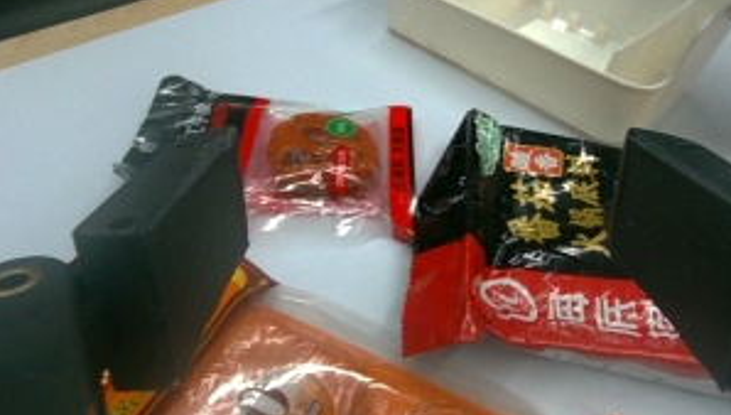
### Distance from the long packet @ x=545, y=261 to point x=148, y=131? Tell me briefly.
Estimated: 8.9 in.

### Distance from point x=614, y=268 to point x=717, y=303? Tell me briefly.
Estimated: 6.6 in.

### Distance from point x=280, y=362 to point x=430, y=271? Tell me briefly.
Estimated: 2.9 in.

### Distance from point x=724, y=217 to point x=641, y=320? Tell me briefly.
Estimated: 6.4 in.

### Please report the distance between the lens and point x=148, y=131. Tell me briefly.
The depth is 12.1 in.

### What is the distance between the camera and the long packet @ x=545, y=261? Tell me briefly.
I'd estimate 9.6 in.

